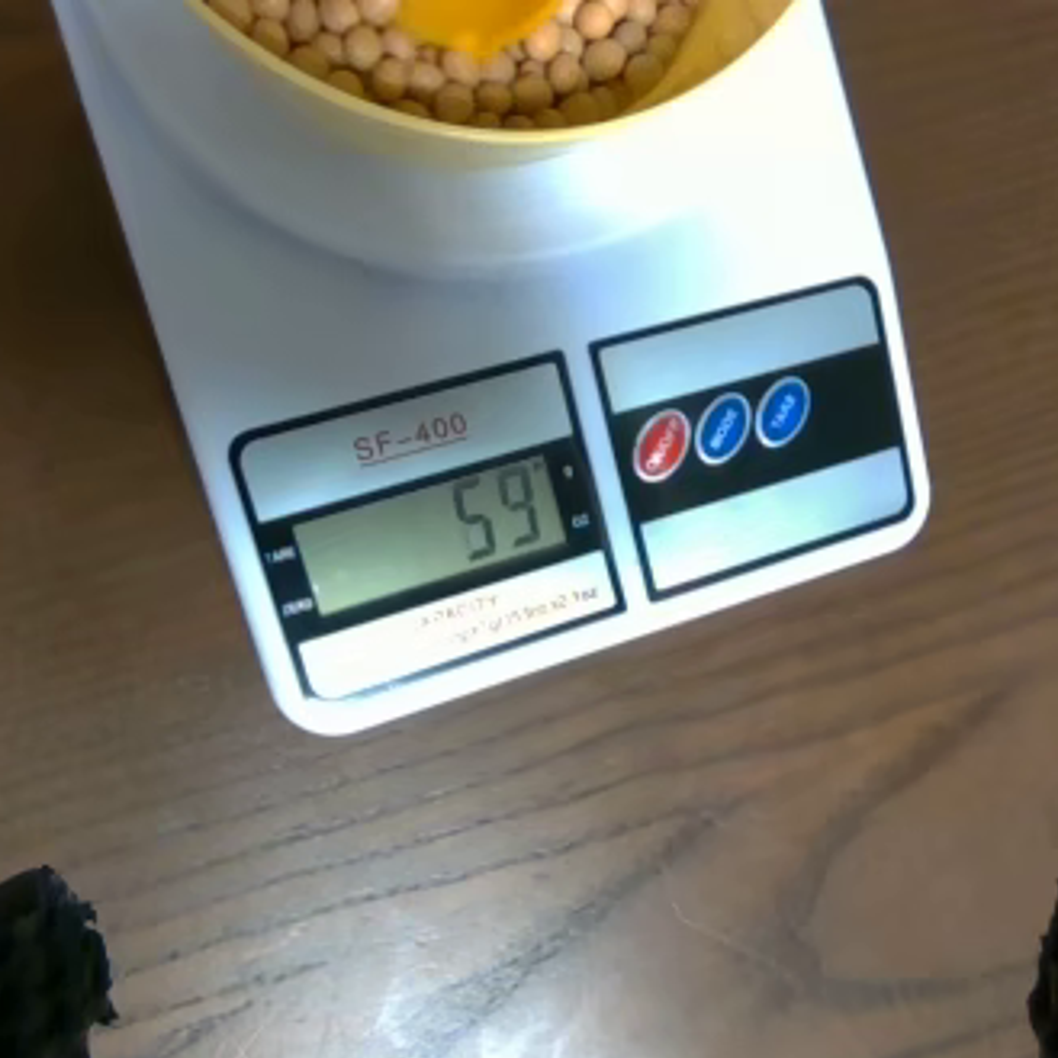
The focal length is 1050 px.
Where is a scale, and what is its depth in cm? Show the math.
Location: (545, 381)
Edges: (172, 376), (860, 161)
Span in the image = √((860 - 172)² + (376 - 161)²) = 721 px
Real span ≈ 15.0 cm
Depth = focal length · real span / span in the image = 1050 · 15.0 / 721 = 21.8 cm
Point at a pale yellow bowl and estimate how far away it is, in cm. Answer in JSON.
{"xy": [329, 107], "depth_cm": 14.3}
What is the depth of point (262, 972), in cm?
21.8
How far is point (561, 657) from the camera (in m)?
0.22
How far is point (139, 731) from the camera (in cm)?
21.1
